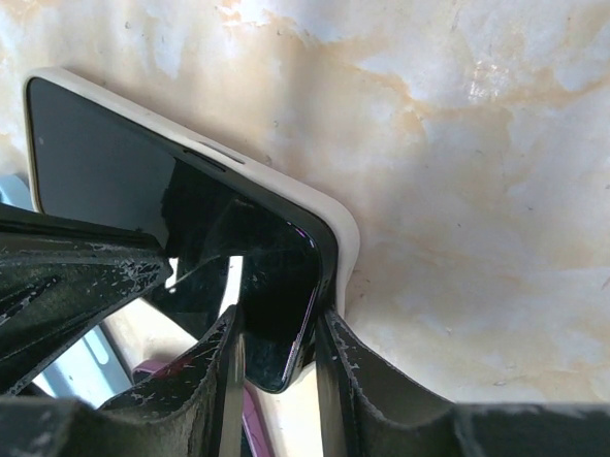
<question>How far do the fingertips need to slide left or right to match up with the phone located at (258, 236), in m? Tell me briefly.</question>
<answer>Best guess: 0.007 m to the left.</answer>
<question>How far away along the pointing direction is the phone located at (258, 236) from the gripper fingertips, in m? Tell me briefly.</question>
<answer>Approximately 0.009 m.</answer>
